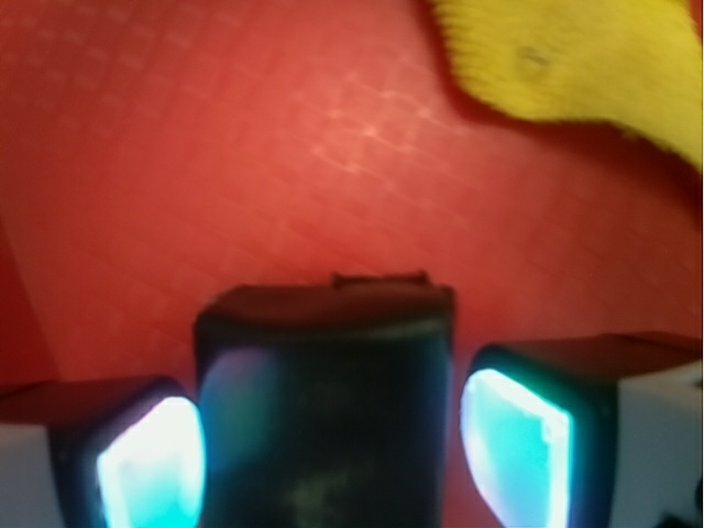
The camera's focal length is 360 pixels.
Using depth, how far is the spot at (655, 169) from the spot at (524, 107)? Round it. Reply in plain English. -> 4 centimetres
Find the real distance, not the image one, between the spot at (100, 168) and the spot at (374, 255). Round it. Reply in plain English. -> I get 6 centimetres.
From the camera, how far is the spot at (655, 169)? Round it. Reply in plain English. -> Somewhere near 7 centimetres.
